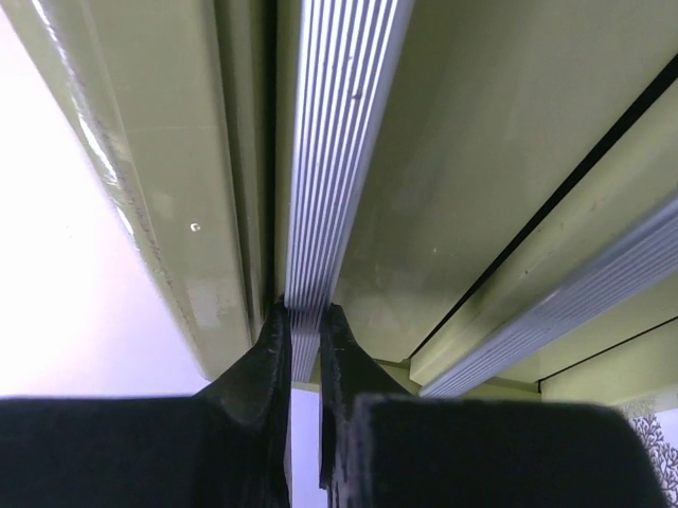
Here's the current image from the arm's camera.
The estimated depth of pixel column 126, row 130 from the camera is 8 cm.
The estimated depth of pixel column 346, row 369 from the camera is 9 cm.
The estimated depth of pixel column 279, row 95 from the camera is 8 cm.
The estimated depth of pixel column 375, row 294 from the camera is 15 cm.
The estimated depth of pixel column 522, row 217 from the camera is 11 cm.
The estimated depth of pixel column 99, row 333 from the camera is 54 cm.
